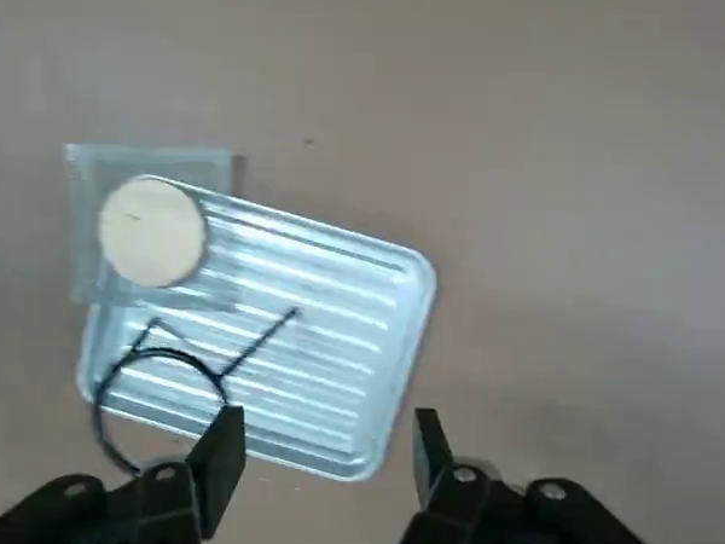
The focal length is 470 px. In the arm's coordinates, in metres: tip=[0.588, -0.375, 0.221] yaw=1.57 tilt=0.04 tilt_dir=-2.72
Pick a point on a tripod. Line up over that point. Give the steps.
Tripod: pixel (161, 352)
Spot straight below the gripper: (353, 313)
Error right in the image: about -0.159 m
Error up in the image: about -0.033 m
Image right, in the arm's axes = (cos(yaw), sin(yaw)) = (cos(1.57), sin(1.57)) = (0.001, 1.000)
Image up, in the arm's axes = (-sin(yaw), cos(yaw)) = (-1.000, 0.001)
Move = error right * image right + error up * image up = -0.159 * (0.001, 1.000) + (-0.033) * (-1.000, 0.001) = (0.033, -0.159) m
Goal = tip + move = (0.588, -0.375) + (0.033, -0.159) = (0.621, -0.534) m
Length of the move = sqrt(0.033^2 + (-0.159)^2) = 0.162 m
Lined up before moving (within 0.02 m)? 0.162 >= 0.02, so no
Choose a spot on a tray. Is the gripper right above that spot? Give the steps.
Tray: pixel (342, 342)
Spot straight below the gripper: (353, 313)
Error right in the image: about -0.009 m
Error up in the image: about -0.024 m
Image right, in the arm's axes = (cos(yaw), sin(yaw)) = (cos(1.57), sin(1.57)) = (0.001, 1.000)
Image up, in the arm's axes = (-sin(yaw), cos(yaw)) = (-1.000, 0.001)
Move = error right * image right + error up * image up = -0.009 * (0.001, 1.000) + (-0.024) * (-1.000, 0.001) = (0.024, -0.009) m
Goal = tip + move = (0.588, -0.375) + (0.024, -0.009) = (0.612, -0.384) m
Length of the move = sqrt(0.024^2 + (-0.009)^2) = 0.026 m
Lined up (within 0.02 m)? 0.026 >= 0.02, so no
